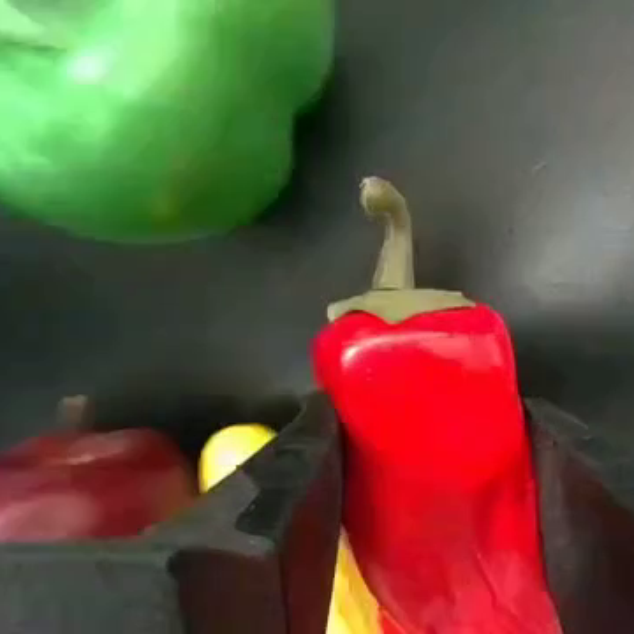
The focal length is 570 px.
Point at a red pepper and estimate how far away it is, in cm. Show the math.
Position in the image: (414, 354)
Endpoints: (345, 426), (518, 395)
Size in the image = √((518 - 345)² + (426 - 395)²) = 176 px
True size ≈ 2.9 cm
Distance = focal length · true size / size in the image = 570 · 2.9 / 176 = 9.4 cm
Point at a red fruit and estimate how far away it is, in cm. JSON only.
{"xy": [81, 485], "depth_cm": 12.2}
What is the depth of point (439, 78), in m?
0.151
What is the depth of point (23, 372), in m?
0.180
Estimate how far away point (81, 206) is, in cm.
10.2
